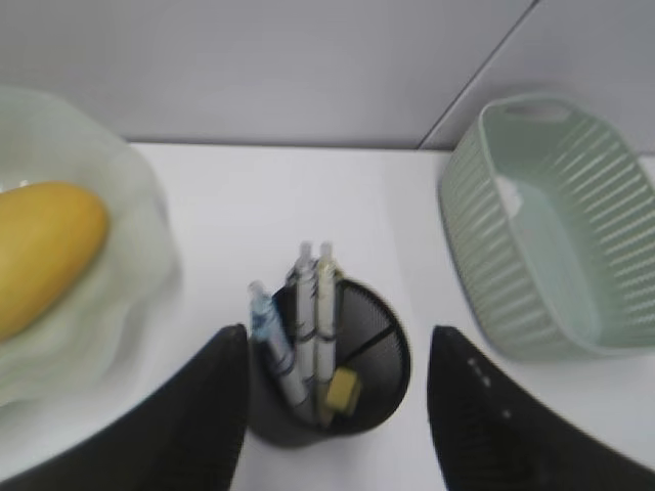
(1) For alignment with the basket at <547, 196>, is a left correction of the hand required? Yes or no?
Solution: No
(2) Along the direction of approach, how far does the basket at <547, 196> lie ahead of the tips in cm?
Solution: About 36.9 cm
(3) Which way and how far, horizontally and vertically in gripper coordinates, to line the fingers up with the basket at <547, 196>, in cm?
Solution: 20.7 cm to the right, 7.4 cm down
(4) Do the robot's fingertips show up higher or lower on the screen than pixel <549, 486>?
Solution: Higher
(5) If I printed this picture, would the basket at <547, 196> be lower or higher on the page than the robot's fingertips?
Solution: Higher
